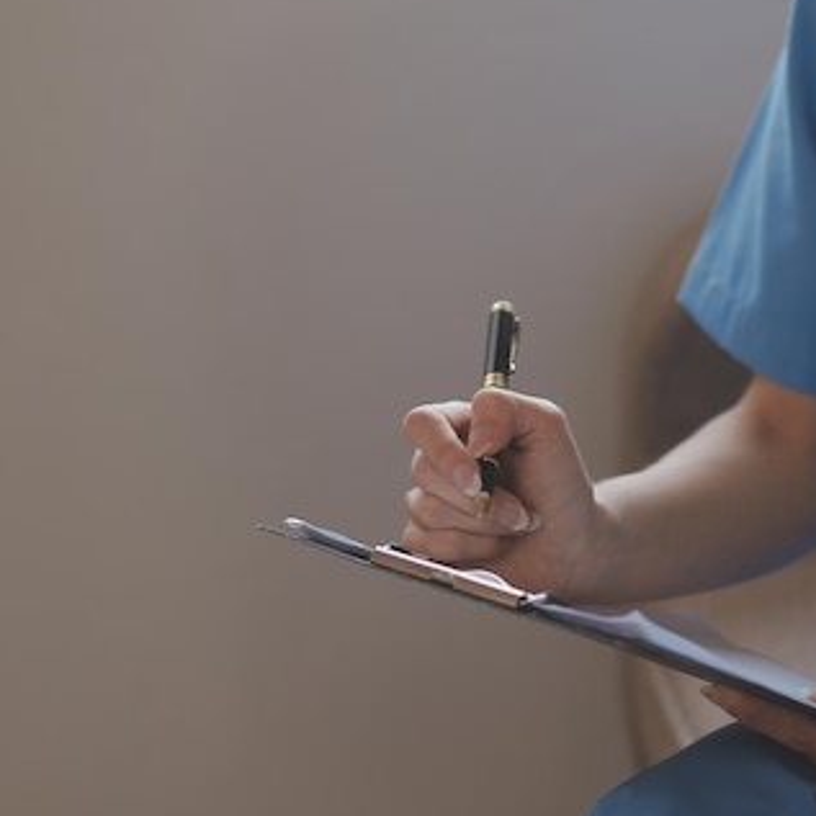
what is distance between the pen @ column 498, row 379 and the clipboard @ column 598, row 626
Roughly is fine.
0.2 m

